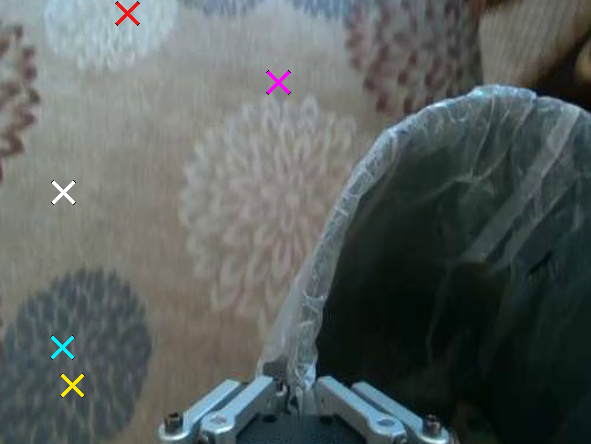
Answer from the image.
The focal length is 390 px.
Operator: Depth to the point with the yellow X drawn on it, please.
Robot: 556 mm
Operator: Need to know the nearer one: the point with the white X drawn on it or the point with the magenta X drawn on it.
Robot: the point with the white X drawn on it
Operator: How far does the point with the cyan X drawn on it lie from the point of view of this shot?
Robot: 578 mm
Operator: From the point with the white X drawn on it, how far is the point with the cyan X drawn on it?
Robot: 236 mm
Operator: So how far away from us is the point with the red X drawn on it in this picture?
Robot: 831 mm
